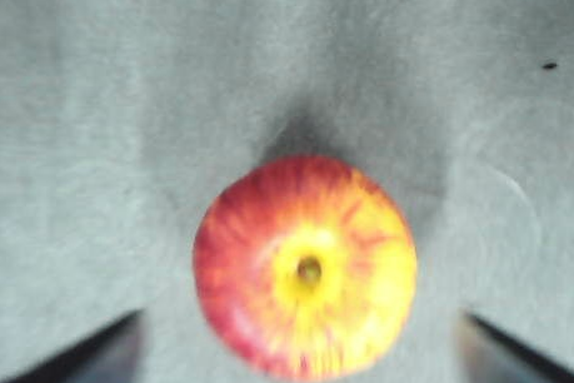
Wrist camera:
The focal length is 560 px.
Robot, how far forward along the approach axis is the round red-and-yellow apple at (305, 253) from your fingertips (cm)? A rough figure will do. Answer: About 4 centimeters.
